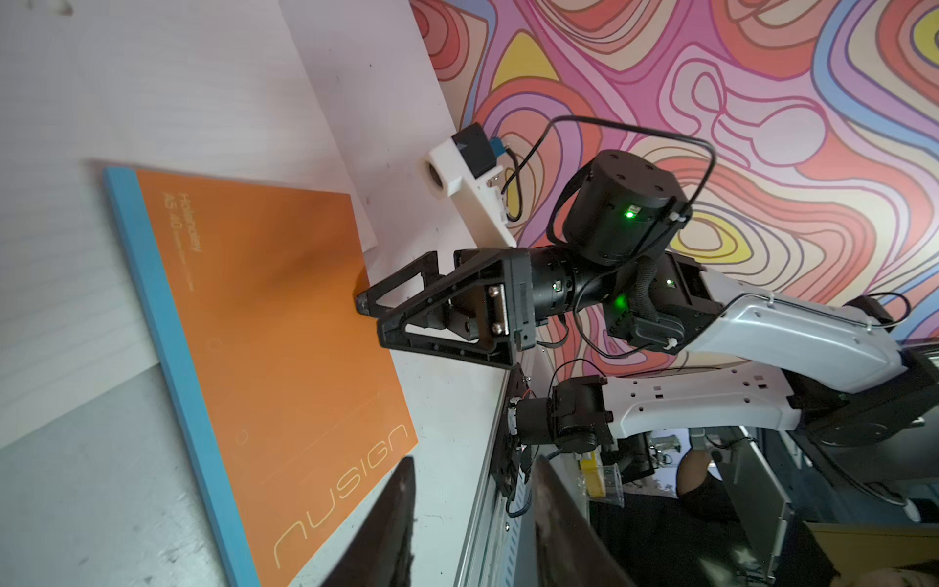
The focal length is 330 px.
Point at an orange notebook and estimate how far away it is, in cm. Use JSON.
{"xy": [246, 258], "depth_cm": 19.6}
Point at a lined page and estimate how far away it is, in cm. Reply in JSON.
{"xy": [174, 84], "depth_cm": 18.0}
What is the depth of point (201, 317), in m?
0.170
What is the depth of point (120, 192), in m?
0.149
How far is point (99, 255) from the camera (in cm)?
14.1
